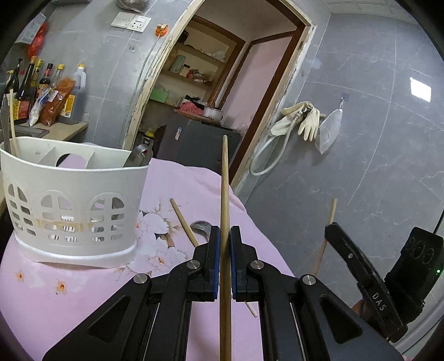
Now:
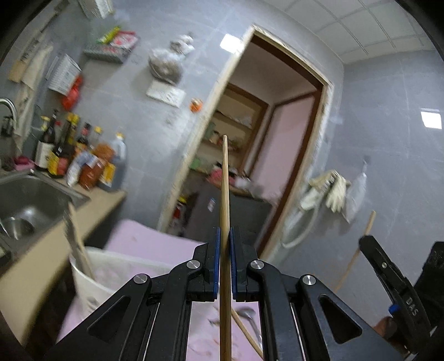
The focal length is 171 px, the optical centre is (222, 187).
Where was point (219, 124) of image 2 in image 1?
[189, 57]
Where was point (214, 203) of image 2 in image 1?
[181, 131]
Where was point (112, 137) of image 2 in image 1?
[73, 69]
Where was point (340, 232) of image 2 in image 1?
[313, 163]
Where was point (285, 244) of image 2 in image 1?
[254, 172]
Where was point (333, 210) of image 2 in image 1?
[305, 139]
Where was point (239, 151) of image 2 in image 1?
[210, 84]
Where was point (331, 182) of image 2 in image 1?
[304, 112]
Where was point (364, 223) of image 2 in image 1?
[338, 157]
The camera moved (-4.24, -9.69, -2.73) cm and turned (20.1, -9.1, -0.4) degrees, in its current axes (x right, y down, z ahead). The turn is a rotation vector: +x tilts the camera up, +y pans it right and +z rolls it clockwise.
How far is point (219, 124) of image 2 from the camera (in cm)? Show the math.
In image 1: (189, 57)
Lens distortion: too large to triangulate
Estimated depth: about 211.2 cm
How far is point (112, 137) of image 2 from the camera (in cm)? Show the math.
In image 1: (73, 69)
Lens distortion: too large to triangulate
Estimated depth: about 65.1 cm
